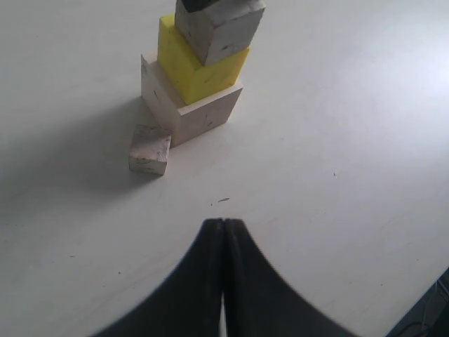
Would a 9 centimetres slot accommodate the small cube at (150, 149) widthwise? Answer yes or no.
yes
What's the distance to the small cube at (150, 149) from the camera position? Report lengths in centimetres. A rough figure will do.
36 centimetres
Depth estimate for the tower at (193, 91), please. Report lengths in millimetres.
326 millimetres
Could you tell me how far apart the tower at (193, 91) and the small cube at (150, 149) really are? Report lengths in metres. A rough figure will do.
0.08 metres
